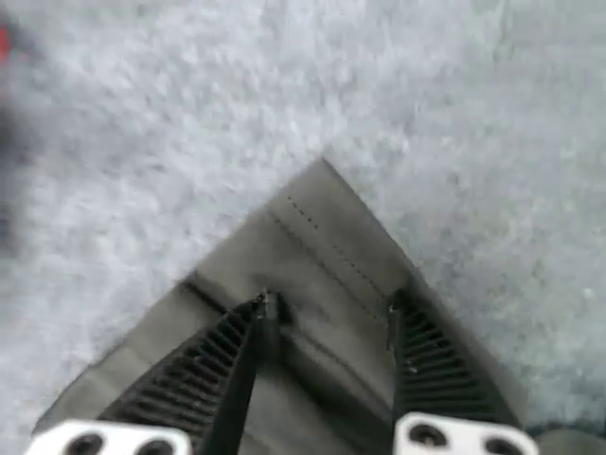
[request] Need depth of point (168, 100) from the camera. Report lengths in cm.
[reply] 10.7 cm
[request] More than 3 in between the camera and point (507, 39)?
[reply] yes
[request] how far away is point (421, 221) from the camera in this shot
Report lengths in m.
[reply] 0.117 m
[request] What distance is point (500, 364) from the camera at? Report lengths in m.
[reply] 0.130 m
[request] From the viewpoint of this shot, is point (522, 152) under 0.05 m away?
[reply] no
